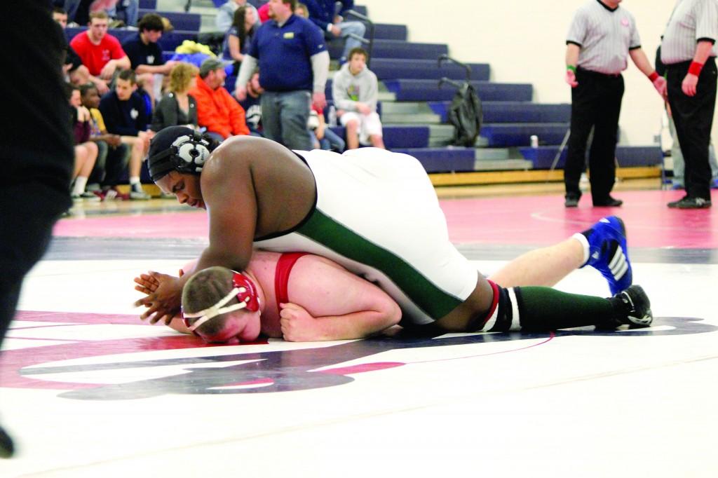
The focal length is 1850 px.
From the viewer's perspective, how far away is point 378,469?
2.57 metres

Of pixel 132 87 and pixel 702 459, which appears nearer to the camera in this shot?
pixel 702 459

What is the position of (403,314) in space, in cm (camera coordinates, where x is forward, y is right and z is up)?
(479, 12, -19)

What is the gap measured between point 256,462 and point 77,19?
16.9 meters

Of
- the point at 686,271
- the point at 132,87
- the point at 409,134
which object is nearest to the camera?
the point at 686,271

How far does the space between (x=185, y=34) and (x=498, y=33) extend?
6.26 metres

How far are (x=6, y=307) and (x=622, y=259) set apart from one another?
3.13 metres

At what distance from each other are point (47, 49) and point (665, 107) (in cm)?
1667

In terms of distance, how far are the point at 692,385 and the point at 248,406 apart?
2.82 feet

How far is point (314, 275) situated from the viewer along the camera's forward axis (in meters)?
4.49

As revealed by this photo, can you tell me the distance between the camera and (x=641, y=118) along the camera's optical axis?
77.5 ft

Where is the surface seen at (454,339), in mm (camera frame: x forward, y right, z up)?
(4670, 240, -254)

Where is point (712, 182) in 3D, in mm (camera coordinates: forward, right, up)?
(18506, 3535, 564)

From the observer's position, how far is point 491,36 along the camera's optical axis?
2569 cm

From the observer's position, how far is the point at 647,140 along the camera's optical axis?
934 inches

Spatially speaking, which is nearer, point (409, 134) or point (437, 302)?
point (437, 302)

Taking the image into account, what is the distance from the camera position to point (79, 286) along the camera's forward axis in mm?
6642

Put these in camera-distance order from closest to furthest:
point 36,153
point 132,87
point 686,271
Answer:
point 36,153
point 686,271
point 132,87

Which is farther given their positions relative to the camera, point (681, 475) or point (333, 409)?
point (333, 409)

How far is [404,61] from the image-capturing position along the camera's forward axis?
24054 millimetres

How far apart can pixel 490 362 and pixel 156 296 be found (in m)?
1.00

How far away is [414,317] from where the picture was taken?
187 inches

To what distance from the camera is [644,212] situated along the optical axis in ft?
42.2
